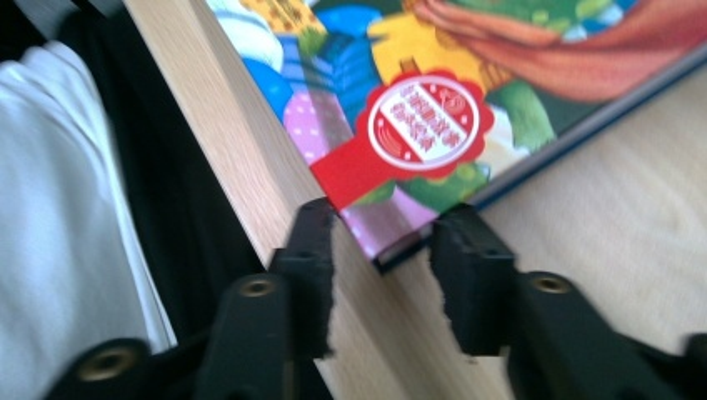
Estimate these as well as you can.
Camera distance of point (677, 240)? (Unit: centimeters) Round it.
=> 11 centimeters
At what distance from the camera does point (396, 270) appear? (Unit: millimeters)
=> 121 millimeters
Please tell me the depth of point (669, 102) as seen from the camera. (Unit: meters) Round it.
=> 0.13 meters
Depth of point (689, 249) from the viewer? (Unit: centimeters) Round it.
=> 11 centimeters
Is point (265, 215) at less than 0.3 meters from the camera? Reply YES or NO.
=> YES
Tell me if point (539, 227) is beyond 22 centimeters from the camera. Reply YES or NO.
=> NO
